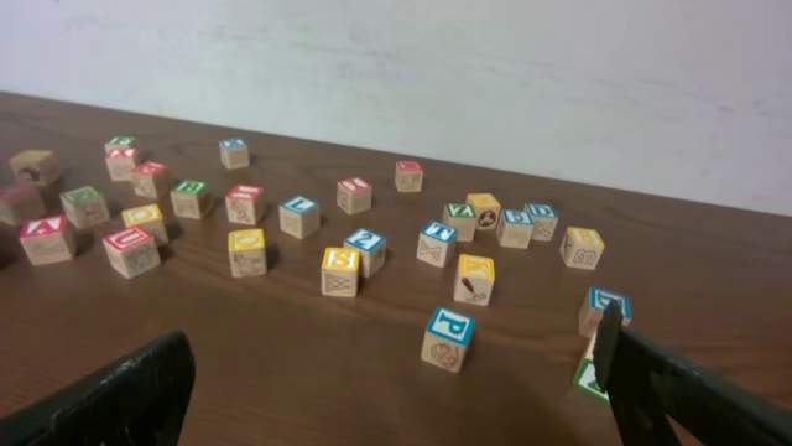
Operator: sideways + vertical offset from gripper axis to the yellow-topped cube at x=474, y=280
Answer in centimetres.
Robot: It's 6.8 centimetres to the right and 11.6 centimetres down in the gripper's frame.
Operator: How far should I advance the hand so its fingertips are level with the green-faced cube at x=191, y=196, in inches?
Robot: Estimated 12.4 inches.
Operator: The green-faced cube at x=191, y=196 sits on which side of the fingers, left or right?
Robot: left
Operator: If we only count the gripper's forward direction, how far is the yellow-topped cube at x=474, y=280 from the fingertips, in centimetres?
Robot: About 21.9 centimetres.
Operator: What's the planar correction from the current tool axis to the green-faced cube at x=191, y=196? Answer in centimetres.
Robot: The sideways and vertical offset from the gripper's axis to the green-faced cube at x=191, y=196 is 21.1 centimetres to the left and 7.8 centimetres down.
